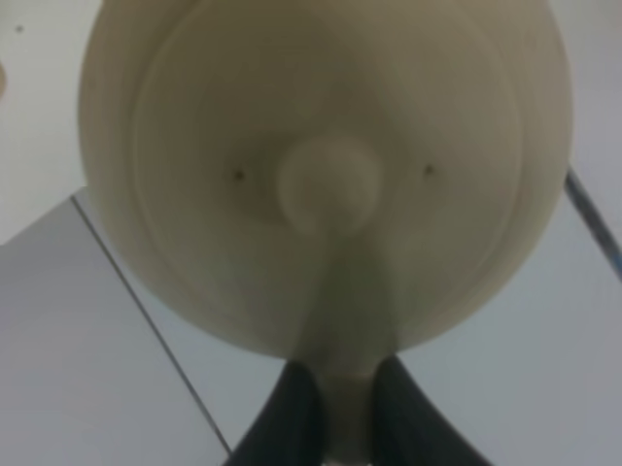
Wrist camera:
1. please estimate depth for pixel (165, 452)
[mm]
612 mm
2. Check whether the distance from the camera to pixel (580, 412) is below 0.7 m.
yes
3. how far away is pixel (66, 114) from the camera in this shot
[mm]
329 mm
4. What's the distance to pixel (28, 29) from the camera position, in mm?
236 mm
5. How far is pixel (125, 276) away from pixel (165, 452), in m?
0.187 m
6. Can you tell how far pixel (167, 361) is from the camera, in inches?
23.9 in
